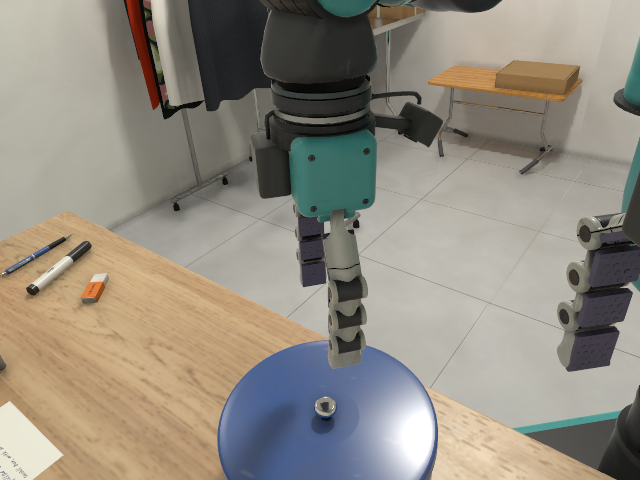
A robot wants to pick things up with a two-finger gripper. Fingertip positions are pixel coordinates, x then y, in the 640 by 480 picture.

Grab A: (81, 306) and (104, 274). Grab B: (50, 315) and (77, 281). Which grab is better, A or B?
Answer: A

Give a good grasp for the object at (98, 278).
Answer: [[80, 291], [110, 289]]

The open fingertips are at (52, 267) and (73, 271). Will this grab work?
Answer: Yes

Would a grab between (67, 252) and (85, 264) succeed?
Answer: Yes

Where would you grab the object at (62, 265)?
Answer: [[59, 259], [83, 265]]

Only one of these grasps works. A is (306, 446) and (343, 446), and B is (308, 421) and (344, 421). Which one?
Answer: B

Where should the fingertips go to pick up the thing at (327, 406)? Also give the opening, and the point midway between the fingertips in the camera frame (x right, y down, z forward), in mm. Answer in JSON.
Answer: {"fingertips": [[303, 416], [349, 412]], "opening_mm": 41, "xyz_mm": [6, 158, 448]}

